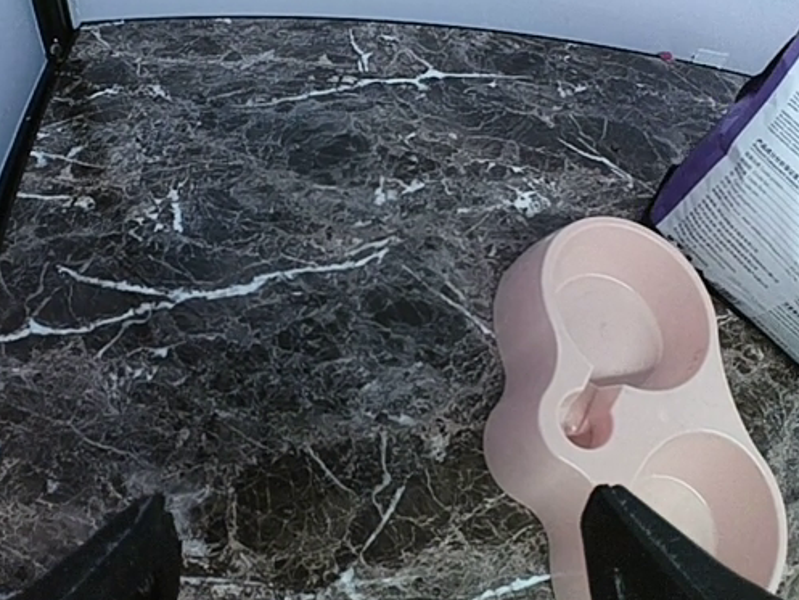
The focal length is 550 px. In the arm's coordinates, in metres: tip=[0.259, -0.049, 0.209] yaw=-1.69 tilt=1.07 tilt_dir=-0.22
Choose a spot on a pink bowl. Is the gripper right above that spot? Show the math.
Pink bowl: pixel (626, 393)
Spot straight below the gripper: (314, 569)
Error right in the picture ≈ 0.169 m
Error up in the picture ≈ 0.084 m
Picture right, in the arm's axes = (cos(yaw), sin(yaw)) = (cos(-1.69), sin(-1.69)) = (-0.119, -0.993)
Picture up, in the arm's axes = (-sin(yaw), cos(yaw)) = (0.993, -0.119)
Move = error right × picture right + error up × picture up = 0.169 × (-0.119, -0.993) + 0.084 × (0.993, -0.119) = (0.063, -0.178) m
New position = tip + move = (0.259, -0.049) + (0.063, -0.178) = (0.322, -0.227) m
Length of the move = √(0.063² + (-0.178)²) = 0.189 m
Lined up (within 0.02 m)? 0.189 ≥ 0.02, so no
